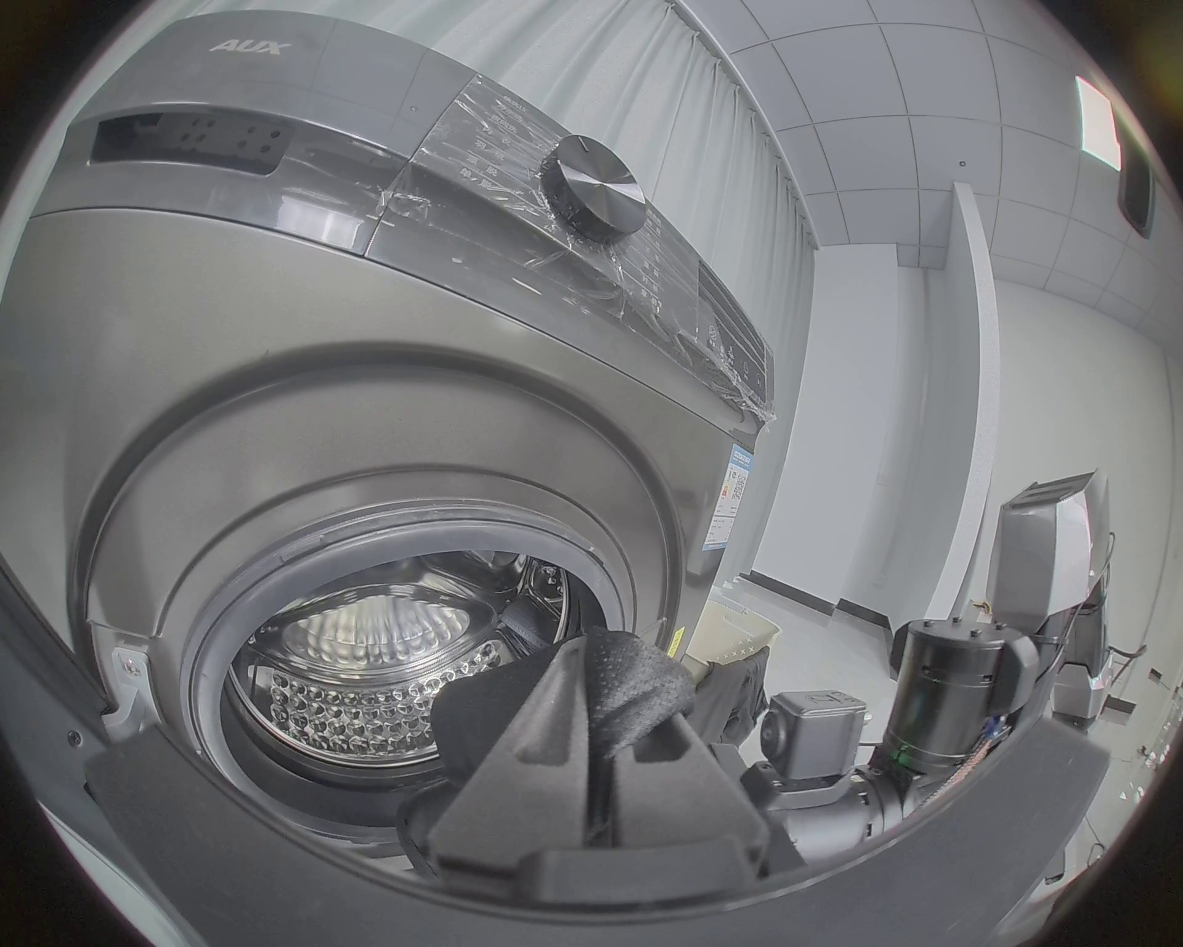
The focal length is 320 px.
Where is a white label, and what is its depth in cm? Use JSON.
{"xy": [741, 462], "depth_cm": 32.9}
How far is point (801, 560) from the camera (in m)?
2.032
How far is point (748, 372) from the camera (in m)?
0.281
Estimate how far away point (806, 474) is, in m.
2.027
